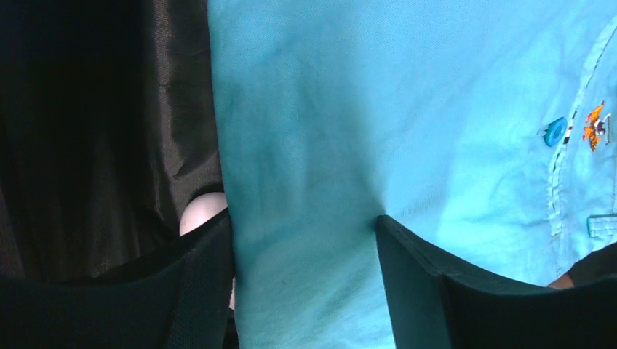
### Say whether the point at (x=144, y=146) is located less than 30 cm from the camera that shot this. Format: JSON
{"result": true}

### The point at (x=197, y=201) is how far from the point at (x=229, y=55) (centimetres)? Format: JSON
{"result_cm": 9.3}

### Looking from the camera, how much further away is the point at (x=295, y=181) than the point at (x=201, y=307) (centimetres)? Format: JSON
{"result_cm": 3.1}

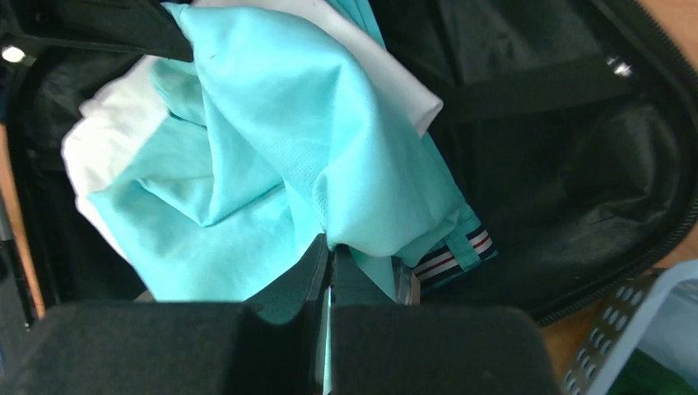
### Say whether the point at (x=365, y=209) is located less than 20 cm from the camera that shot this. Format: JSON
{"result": true}

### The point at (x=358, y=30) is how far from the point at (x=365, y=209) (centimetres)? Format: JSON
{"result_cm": 14.2}

